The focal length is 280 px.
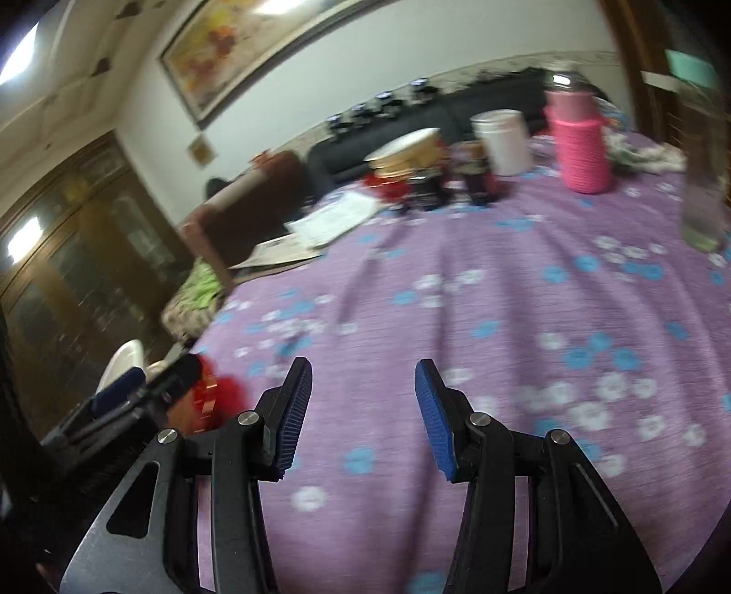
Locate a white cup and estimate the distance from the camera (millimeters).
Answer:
(501,141), 357 millimeters

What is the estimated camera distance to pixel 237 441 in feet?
0.214

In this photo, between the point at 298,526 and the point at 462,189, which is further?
the point at 462,189

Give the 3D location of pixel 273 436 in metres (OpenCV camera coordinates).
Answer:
(-0.025, 0.039, 0.071)

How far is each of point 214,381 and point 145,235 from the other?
3145mm

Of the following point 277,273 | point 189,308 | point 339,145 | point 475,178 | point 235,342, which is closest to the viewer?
point 475,178

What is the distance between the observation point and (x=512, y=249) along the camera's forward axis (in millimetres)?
272

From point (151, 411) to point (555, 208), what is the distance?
42.4cm

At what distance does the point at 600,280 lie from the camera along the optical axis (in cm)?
18.7

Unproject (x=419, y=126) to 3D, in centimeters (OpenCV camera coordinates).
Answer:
(29.1, -86.2, 119.9)

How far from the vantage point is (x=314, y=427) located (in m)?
0.224

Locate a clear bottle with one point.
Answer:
(703, 182)

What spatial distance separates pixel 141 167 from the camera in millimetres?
2210

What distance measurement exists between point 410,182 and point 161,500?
18.04 inches

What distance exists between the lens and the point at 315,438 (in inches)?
8.43

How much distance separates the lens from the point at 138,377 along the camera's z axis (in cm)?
16.1

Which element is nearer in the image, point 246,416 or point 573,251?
point 246,416

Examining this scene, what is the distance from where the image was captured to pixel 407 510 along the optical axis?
0.140 m

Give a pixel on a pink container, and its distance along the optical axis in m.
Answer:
(581, 145), 0.231 m

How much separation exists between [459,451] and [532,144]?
0.627 m
